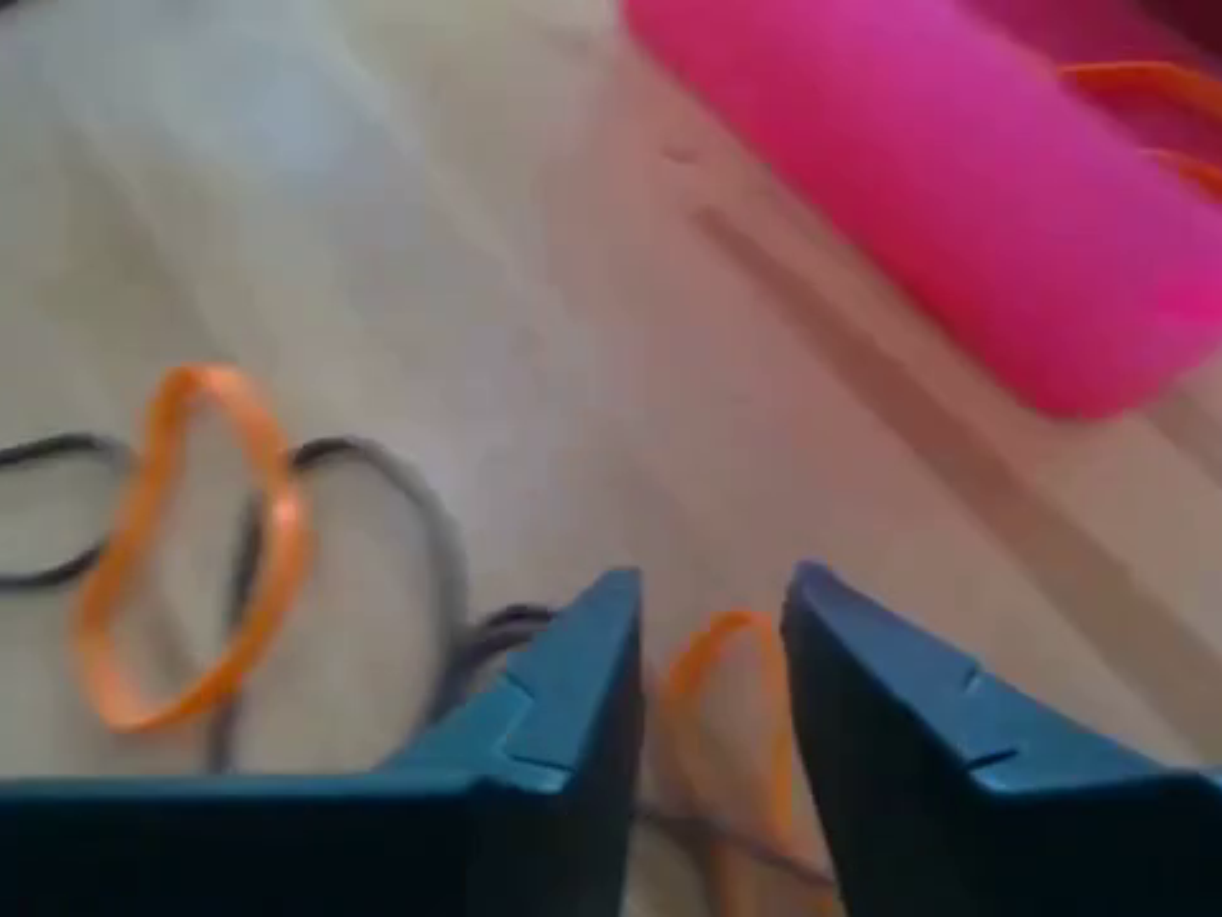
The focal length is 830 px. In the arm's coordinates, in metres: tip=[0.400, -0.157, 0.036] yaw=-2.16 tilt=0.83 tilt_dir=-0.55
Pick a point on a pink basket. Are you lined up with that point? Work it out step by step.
Pink basket: at (1011, 205)
Where the gripper would land if lowered straight down: (715, 673)
Gap right in the image ≈ 0.050 m
Gap up in the image ≈ 0.064 m
Image right, in the arm's axes = (cos(yaw), sin(yaw)) = (cos(-2.16), sin(-2.16)) = (-0.556, -0.831)
Image up, in the arm's axes = (-sin(yaw), cos(yaw)) = (0.831, -0.556)
Move = gap right × image right + gap up × image up = 0.050 × (-0.556, -0.831) + 0.064 × (0.831, -0.556) = (0.025, -0.077) m
Target = tip + move = (0.400, -0.157) + (0.025, -0.077) = (0.425, -0.234) m
Length of the move = √(0.025² + (-0.077)²) = 0.081 m
Lined up (within 0.02 m)? 0.081 ≥ 0.02, so no
